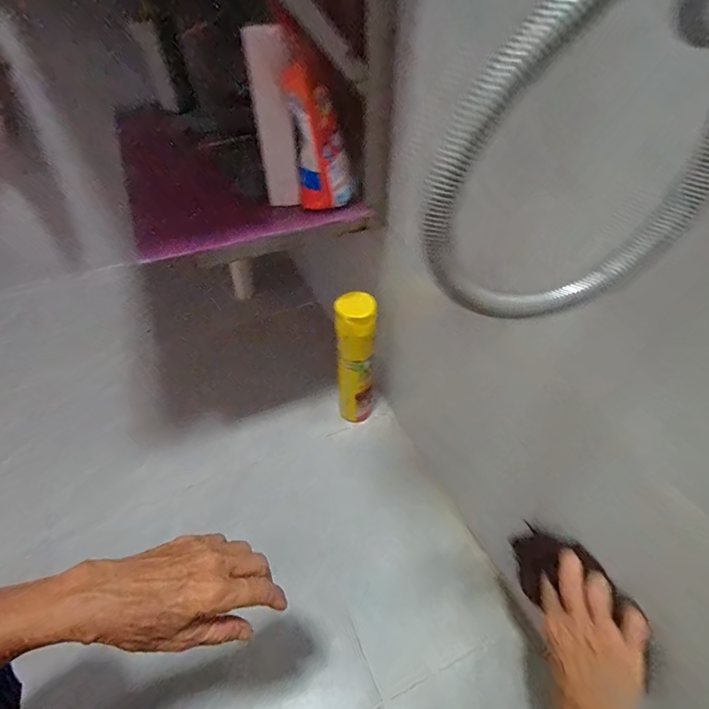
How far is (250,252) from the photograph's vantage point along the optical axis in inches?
37.94

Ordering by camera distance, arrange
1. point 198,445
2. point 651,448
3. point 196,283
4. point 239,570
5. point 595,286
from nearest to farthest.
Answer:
point 595,286 → point 239,570 → point 651,448 → point 198,445 → point 196,283

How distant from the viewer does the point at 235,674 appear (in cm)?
54.4

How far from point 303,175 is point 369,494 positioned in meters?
0.52

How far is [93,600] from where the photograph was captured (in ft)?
0.89

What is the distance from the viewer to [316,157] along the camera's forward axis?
0.49 meters

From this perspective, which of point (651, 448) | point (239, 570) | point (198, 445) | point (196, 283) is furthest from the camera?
point (196, 283)

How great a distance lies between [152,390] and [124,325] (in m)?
0.17

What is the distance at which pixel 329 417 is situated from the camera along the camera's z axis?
81.1 cm

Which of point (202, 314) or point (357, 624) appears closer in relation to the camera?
point (357, 624)

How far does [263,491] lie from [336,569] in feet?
0.60

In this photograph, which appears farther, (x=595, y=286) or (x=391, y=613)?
(x=391, y=613)

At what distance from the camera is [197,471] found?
75.4 centimetres

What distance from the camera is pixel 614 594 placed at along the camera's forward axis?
400mm

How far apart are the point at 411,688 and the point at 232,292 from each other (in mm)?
849

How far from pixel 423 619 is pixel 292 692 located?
0.20m

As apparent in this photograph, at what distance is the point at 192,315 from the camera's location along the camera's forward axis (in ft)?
3.32

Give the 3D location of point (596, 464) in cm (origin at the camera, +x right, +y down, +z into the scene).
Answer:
(35.1, 16.0, 59.3)

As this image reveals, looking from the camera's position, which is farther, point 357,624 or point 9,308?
point 9,308

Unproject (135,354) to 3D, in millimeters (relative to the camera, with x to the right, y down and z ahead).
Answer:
(-530, 1, 988)

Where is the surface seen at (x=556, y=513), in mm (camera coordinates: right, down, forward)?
(297, 234, 600)

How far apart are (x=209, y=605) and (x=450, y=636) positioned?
0.42 metres

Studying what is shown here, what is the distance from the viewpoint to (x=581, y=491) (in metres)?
0.59
